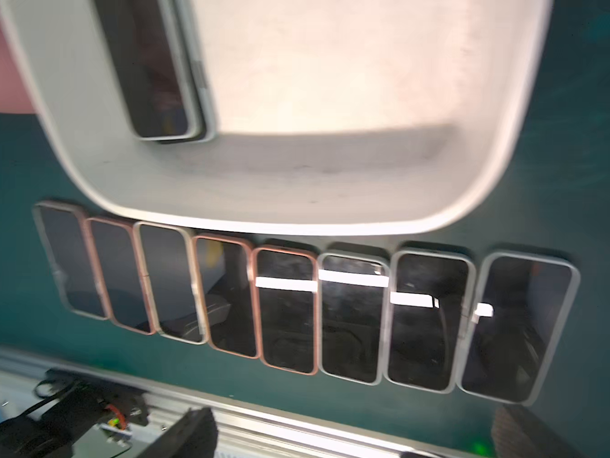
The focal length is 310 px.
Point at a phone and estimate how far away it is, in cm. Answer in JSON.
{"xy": [285, 282], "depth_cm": 33.0}
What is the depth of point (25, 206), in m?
0.387
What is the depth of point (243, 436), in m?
0.450
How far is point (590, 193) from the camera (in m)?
0.236
